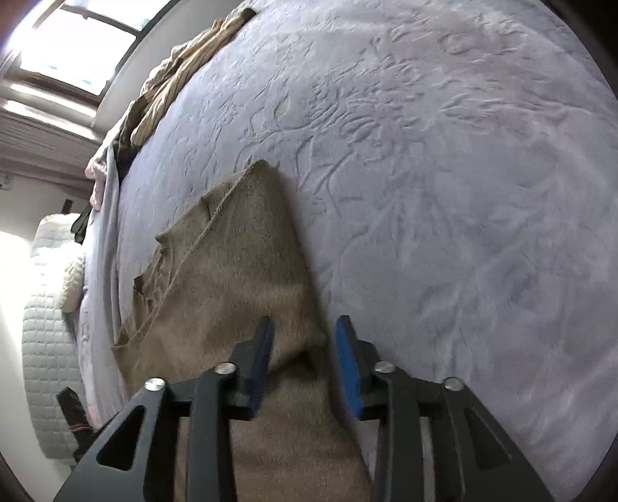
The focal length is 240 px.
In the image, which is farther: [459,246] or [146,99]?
[146,99]

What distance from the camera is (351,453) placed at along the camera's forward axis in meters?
0.102

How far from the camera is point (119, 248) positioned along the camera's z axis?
1.502 feet

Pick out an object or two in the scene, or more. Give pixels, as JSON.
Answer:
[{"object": "window", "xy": [81, 50]}]

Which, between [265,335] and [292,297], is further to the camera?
[292,297]

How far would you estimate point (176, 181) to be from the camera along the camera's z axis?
0.289 m

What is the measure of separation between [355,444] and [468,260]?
0.115 metres

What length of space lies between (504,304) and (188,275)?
0.233 metres

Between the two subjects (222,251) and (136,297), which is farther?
(136,297)

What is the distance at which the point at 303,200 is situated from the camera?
0.153 m

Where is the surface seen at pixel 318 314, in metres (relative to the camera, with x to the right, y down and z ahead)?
(0.009, 0.029, 0.134)

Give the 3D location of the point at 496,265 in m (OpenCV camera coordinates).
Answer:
(0.090, 0.001, 0.084)

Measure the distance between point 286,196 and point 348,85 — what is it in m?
0.106

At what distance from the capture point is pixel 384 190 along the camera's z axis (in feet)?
0.406

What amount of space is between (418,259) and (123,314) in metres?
0.519

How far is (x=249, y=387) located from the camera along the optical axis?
7.2 cm

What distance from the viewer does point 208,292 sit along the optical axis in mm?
185

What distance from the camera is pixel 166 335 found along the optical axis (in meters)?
0.225
